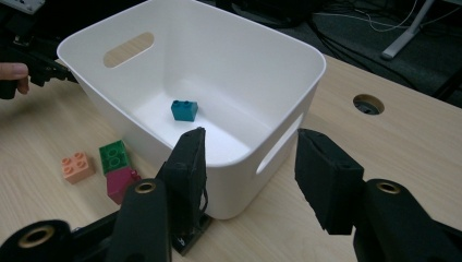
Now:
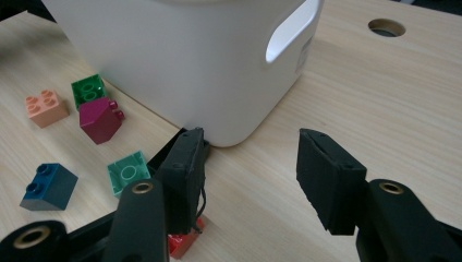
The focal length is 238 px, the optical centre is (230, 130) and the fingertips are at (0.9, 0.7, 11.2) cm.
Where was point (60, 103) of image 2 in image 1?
[89, 164]
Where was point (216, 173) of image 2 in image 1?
[214, 240]
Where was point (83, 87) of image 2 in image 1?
[108, 152]
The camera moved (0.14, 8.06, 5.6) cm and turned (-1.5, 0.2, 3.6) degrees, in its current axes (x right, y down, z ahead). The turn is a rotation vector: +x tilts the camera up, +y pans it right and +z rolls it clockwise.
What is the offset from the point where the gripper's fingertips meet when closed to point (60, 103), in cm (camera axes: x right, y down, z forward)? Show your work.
In image 1: (89, 164)
Lens distortion: small
With the camera's turn undone = (89, 164) rotated by (1.5, -0.2, -3.6) degrees = (91, 167)
Shift in y = 167 − 103 = 64 px
Pixels from centre = 167 − 130 = 37 px
Depth = (focal length × move down − pixels from centre × move ahead) / shift = (238 × 8.06 − 37 × 5.6) / 64 = (1918.28 − 207.2) / 64 = 1711.08 / 64 = 26.7 cm
Right of the camera ≈ -19.3 cm
Down from the camera ≈ -3.1 cm
Offset = (right, down, depth) − fingertips = (-19.3, -3.1, 26.7) − (0.9, 0.7, 11.2) = (-20.2, -3.8, 15.5) cm
If I closed now, would that point be between the fingertips? no
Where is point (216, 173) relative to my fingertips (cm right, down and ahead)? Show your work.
In image 1: (214, 240)
Lens distortion: small
With the camera's turn undone = (214, 240) rotated by (1.5, -0.2, -3.6) degrees = (220, 233)
Shift in y = 233 − 173 = 60 px
Pixels from centre = 233 − 130 = 103 px
Depth = (focal length × move down − pixels from centre × move ahead) / shift = (238 × 8.06 − 103 × 5.6) / 60 = (1918.28 − 576.8) / 60 = 1341.48 / 60 = 22.4 cm
Right of the camera = (x − centre x) × depth / focal length = (216 − 230) × 22.4 / 238 = -1.3 cm
Down from the camera = (y − centre y) × depth / focal length = (173 − 130) × 22.4 / 238 = 4.0 cm
Offset = (right, down, depth) − fingertips = (-1.3, 4.0, 22.4) − (0.9, 0.7, 11.2) = (-2.2, 3.3, 11.2) cm
If I closed now, would that point be between the fingertips? no
